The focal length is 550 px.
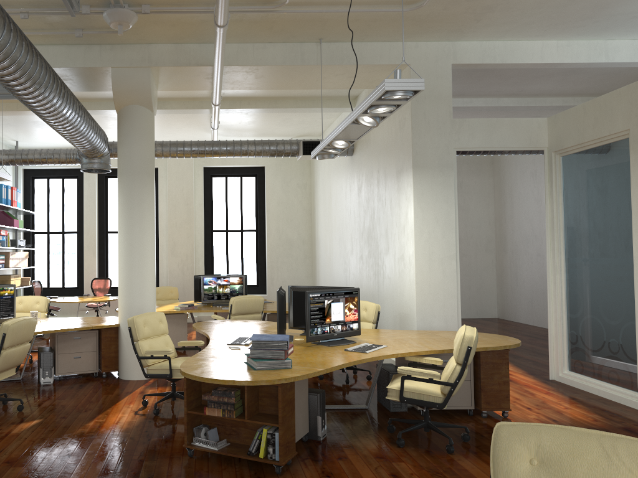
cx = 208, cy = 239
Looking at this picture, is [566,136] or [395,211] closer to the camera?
[566,136]

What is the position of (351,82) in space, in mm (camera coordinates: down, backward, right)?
(-2263, -7981, 2058)

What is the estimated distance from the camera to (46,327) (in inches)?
286

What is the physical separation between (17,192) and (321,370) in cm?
1016

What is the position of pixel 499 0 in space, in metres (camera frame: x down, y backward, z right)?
(-2.64, -6.11, 3.22)

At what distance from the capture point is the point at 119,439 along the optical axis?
498 cm

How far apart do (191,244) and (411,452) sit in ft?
31.6

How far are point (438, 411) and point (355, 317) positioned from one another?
130 centimetres

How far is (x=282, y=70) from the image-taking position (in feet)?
24.4

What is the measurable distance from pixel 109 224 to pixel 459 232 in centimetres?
1195

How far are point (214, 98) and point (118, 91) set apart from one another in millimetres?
1629

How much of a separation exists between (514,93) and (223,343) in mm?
7458

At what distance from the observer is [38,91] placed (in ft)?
18.9

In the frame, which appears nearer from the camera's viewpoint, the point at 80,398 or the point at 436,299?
the point at 80,398

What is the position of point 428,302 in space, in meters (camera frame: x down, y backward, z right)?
(0.83, -7.15, 2.84)

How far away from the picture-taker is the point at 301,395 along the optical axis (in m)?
4.78

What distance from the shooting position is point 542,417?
5.50 m

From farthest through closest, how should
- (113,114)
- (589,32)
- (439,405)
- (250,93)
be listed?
(113,114) > (250,93) > (589,32) > (439,405)

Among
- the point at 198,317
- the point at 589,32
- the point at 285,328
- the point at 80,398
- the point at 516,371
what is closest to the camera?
the point at 285,328

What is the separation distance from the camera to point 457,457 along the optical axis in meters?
4.47

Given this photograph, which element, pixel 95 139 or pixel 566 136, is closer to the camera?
pixel 566 136

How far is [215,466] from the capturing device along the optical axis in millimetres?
4323

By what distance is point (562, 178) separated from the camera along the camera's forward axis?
705cm
